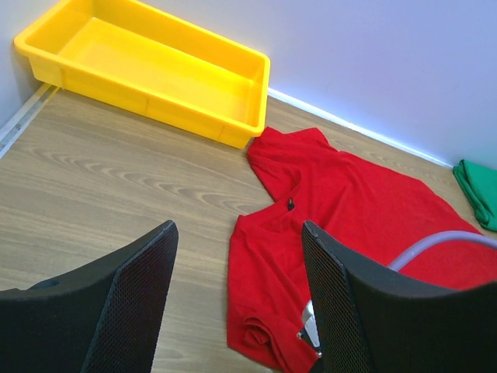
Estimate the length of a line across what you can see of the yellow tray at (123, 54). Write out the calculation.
Actual size ≈ 37.3 cm
Edge pixels: (35, 22), (265, 101)
Apparent size = √((265 - 35)² + (101 - 22)²) = 243 px
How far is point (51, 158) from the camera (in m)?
0.400
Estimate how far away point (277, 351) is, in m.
0.355
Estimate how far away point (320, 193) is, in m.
0.549
